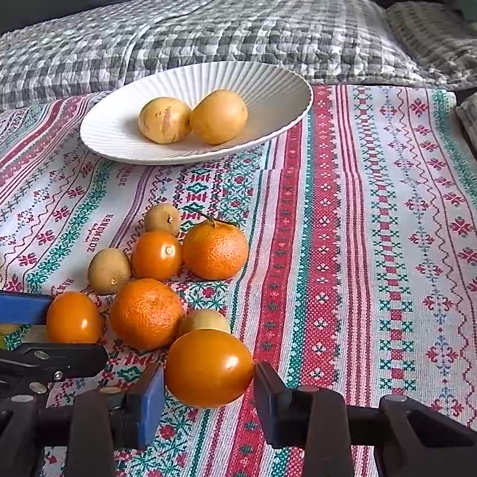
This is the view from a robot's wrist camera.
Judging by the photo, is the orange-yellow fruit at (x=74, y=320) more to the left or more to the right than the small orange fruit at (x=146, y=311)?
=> Left.
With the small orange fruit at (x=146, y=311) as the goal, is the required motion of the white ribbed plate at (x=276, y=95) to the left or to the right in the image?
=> Left.
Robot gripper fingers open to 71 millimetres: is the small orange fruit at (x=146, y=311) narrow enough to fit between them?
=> Yes.
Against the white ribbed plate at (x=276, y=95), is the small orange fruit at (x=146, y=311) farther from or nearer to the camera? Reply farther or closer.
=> Closer.
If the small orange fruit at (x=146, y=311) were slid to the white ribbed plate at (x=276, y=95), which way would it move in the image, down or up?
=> Up.
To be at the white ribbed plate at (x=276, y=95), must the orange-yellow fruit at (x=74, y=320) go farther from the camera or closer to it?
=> Farther.
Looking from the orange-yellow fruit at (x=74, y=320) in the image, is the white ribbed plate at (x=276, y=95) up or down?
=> Up.
